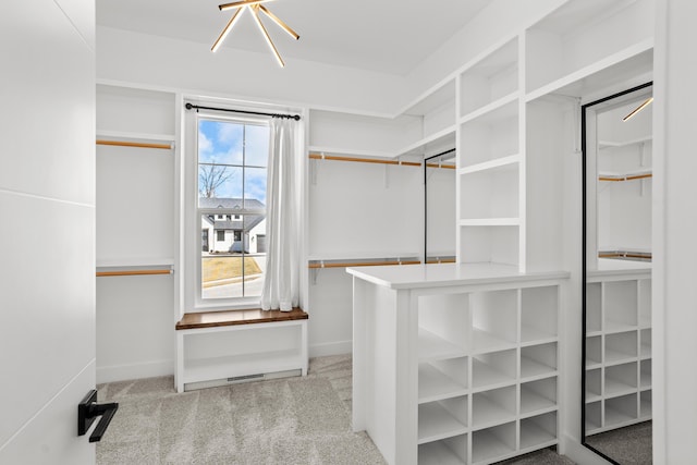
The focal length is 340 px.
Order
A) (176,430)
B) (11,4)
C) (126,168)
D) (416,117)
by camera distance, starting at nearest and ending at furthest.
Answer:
(11,4), (176,430), (126,168), (416,117)

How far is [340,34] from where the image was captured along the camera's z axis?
2900mm

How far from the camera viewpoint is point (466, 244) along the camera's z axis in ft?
7.97

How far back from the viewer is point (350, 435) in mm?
2049

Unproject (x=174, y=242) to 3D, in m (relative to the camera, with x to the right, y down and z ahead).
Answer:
(-1.43, 0.08, 2.83)

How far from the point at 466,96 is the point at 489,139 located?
35cm

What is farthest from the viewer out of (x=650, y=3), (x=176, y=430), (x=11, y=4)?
(x=176, y=430)

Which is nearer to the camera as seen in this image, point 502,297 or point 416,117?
point 502,297

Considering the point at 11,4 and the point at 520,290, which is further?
the point at 520,290

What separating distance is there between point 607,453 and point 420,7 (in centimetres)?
301

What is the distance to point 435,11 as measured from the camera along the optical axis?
262 centimetres

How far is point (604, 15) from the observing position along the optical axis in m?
1.77

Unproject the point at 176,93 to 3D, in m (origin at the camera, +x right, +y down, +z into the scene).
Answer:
(-1.37, -1.12, 2.76)

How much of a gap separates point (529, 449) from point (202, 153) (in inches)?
126

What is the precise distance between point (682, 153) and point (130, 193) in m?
3.25

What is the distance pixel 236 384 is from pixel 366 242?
170 centimetres

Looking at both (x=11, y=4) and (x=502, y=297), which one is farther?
(x=502, y=297)

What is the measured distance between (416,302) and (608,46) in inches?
64.4

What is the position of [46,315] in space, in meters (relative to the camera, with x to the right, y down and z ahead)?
(-0.51, 0.14, 0.58)

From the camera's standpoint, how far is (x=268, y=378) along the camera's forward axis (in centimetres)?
286

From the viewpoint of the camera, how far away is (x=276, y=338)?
319 centimetres

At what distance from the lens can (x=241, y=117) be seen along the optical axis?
307 cm

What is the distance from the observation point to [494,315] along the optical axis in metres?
1.98
